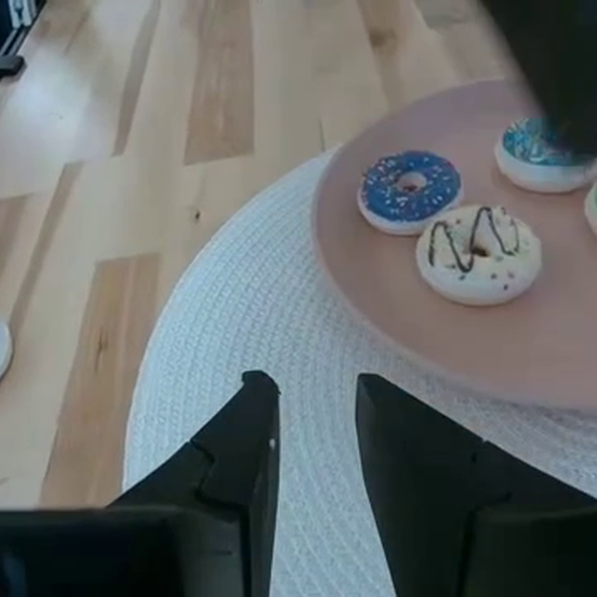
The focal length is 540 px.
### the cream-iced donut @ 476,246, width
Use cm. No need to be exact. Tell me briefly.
Somewhere near 5 cm.

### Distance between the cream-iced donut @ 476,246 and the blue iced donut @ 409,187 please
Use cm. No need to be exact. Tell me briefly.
roughly 5 cm

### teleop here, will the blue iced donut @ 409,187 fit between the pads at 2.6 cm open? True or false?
False.

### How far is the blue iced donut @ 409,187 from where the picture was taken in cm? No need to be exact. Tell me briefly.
The camera is 26 cm from the blue iced donut @ 409,187.

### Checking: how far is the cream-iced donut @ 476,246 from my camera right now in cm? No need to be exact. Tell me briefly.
Estimated at 23 cm.

